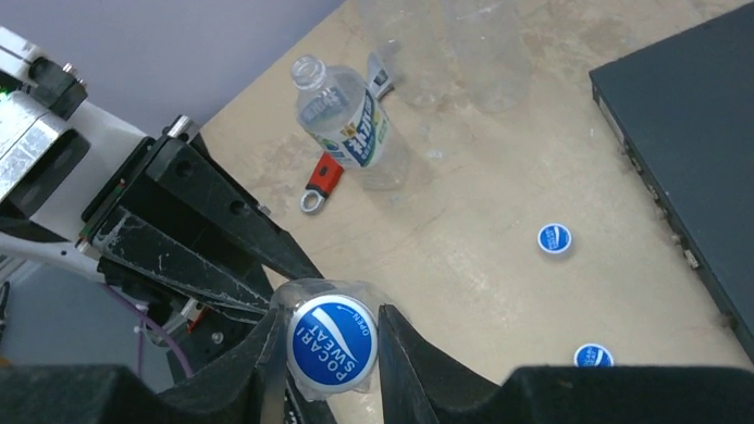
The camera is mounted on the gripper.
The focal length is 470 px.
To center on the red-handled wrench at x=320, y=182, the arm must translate left.
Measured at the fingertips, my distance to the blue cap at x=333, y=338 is 1.0 centimeters.
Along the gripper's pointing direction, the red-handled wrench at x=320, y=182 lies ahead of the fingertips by 36.5 centimeters.
